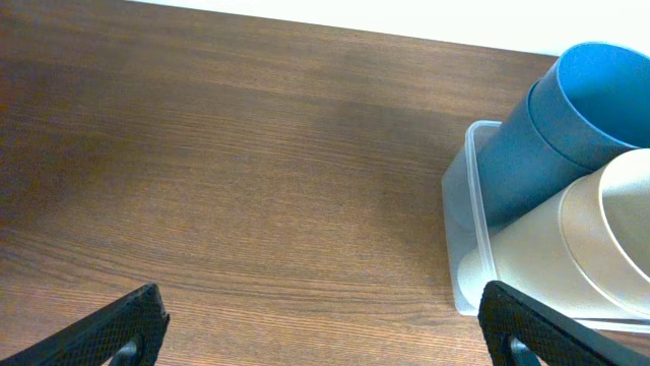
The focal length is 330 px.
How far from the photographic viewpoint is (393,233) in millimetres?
373

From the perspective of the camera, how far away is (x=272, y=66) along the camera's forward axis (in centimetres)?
46.8

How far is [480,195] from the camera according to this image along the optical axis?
11.66 inches

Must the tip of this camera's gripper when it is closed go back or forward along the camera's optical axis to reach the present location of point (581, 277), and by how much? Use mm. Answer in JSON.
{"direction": "forward", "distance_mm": 99}

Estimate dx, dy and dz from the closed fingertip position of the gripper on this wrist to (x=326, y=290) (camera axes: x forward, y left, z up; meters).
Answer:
(0.244, -0.002, -0.076)

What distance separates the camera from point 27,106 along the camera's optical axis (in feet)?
1.346

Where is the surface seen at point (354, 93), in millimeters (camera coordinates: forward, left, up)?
(457, -41, 126)

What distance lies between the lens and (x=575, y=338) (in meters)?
0.062

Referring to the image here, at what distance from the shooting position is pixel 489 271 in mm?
253

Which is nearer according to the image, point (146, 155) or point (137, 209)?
point (137, 209)

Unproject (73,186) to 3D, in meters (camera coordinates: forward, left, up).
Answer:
(0.368, 0.284, -0.003)

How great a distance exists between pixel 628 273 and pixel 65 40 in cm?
65.3

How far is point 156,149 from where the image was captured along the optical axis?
0.396 metres

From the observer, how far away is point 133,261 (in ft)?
1.105

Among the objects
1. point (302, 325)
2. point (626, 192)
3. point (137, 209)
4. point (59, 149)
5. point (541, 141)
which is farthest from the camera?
point (59, 149)

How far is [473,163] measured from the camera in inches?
12.31

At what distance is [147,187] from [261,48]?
254mm

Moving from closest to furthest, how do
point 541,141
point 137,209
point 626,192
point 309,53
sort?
1. point 626,192
2. point 541,141
3. point 137,209
4. point 309,53

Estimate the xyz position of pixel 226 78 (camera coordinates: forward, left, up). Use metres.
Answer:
(0.453, 0.136, 0.144)

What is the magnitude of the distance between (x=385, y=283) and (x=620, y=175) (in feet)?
0.716

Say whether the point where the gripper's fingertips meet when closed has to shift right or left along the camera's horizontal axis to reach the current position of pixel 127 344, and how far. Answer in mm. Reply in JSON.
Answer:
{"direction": "left", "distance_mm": 46}

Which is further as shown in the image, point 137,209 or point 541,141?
point 137,209

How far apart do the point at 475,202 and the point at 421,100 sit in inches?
8.47

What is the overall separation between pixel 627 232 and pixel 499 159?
0.328 feet

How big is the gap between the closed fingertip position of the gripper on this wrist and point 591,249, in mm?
178
